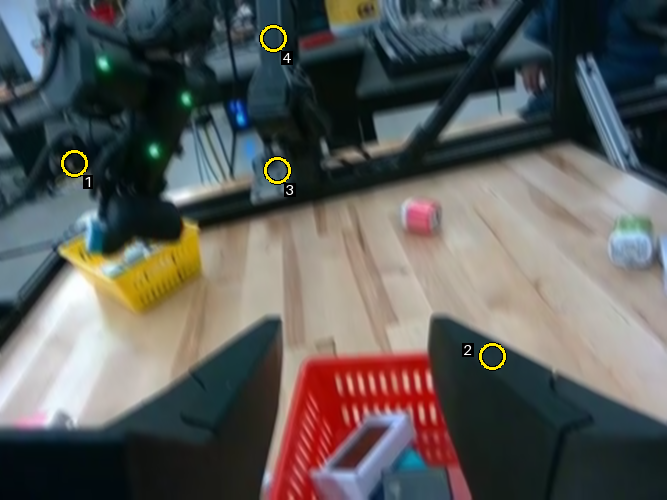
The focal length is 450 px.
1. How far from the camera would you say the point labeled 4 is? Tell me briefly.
54.1 centimetres from the camera.
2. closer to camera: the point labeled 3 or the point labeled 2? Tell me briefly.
Closer: the point labeled 2
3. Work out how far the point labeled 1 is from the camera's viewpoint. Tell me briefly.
Close to 39.9 centimetres.
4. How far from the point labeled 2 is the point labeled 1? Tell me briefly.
42.4 centimetres
